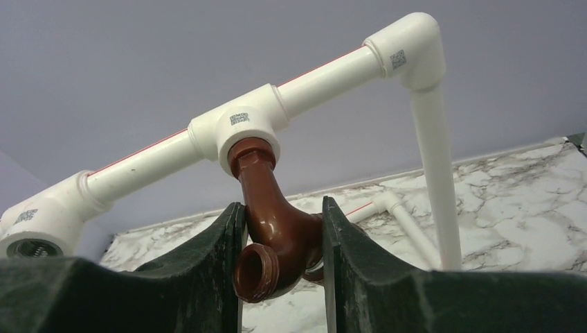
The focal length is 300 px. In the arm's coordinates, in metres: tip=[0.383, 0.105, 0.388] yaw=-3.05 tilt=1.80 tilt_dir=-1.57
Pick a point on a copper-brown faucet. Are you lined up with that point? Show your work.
Copper-brown faucet: at (273, 216)
Spot straight below the gripper: (284, 206)
Gap right in the image ≈ -0.002 m
Gap up in the image ≈ -0.013 m
Image right, in the arm's axes = (cos(yaw), sin(yaw)) = (cos(-3.05), sin(-3.05)) = (-0.996, -0.091)
Image up, in the arm's axes = (-sin(yaw), cos(yaw)) = (0.091, -0.996)
Move = gap right × image right + gap up × image up = -0.002 × (-0.996, -0.091) + (-0.013) × (0.091, -0.996) = (0.001, 0.013) m
Target = tip + move = (0.383, 0.105) + (0.001, 0.013) = (0.384, 0.118) m
Distance to move = √(0.001² + 0.013²) = 0.013 m
Lined up (within 0.02 m)? 0.013 < 0.02, so yes
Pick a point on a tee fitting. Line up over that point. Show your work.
Tee fitting: at (243, 127)
Spot straight below the gripper: (284, 206)
Gap right in the image ≈ -0.016 m
Gap up in the image ≈ 0.044 m
Image right, in the arm's axes = (cos(yaw), sin(yaw)) = (cos(-3.05), sin(-3.05)) = (-0.996, -0.091)
Image up, in the arm's axes = (-sin(yaw), cos(yaw)) = (0.091, -0.996)
Move = gap right × image right + gap up × image up = -0.016 × (-0.996, -0.091) + 0.044 × (0.091, -0.996) = (0.020, -0.042) m
Target = tip + move = (0.383, 0.105) + (0.020, -0.042) = (0.403, 0.063) m
Distance to move = √(0.020² + (-0.042)²) = 0.047 m
Lined up before moving (within 0.02 m)? 0.047 ≥ 0.02, so no
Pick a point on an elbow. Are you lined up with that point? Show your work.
Elbow: at (409, 48)
Spot straight below the gripper: (284, 206)
Gap right in the image ≈ 0.093 m
Gap up in the image ≈ 0.093 m
Image right, in the arm's axes = (cos(yaw), sin(yaw)) = (cos(-3.05), sin(-3.05)) = (-0.996, -0.091)
Image up, in the arm's axes = (-sin(yaw), cos(yaw)) = (0.091, -0.996)
Move = gap right × image right + gap up × image up = 0.093 × (-0.996, -0.091) + 0.093 × (0.091, -0.996) = (-0.084, -0.101) m
Target = tip + move = (0.383, 0.105) + (-0.084, -0.101) = (0.299, 0.004) m
Distance to move = √((-0.084)² + (-0.101)²) = 0.131 m
Lined up (within 0.02 m)? 0.131 ≥ 0.02, so no
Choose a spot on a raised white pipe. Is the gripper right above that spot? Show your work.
Raised white pipe: at (327, 69)
Spot straight below the gripper: (284, 206)
Gap right in the image ≈ 0.039 m
Gap up in the image ≈ 0.092 m
Image right, in the arm's axes = (cos(yaw), sin(yaw)) = (cos(-3.05), sin(-3.05)) = (-0.996, -0.091)
Image up, in the arm's axes = (-sin(yaw), cos(yaw)) = (0.091, -0.996)
Move = gap right × image right + gap up × image up = 0.039 × (-0.996, -0.091) + 0.092 × (0.091, -0.996) = (-0.030, -0.095) m
Target = tip + move = (0.383, 0.105) + (-0.030, -0.095) = (0.353, 0.010) m
Distance to move = √((-0.030)² + (-0.095)²) = 0.100 m
Lined up (within 0.02 m)? 0.100 ≥ 0.02, so no
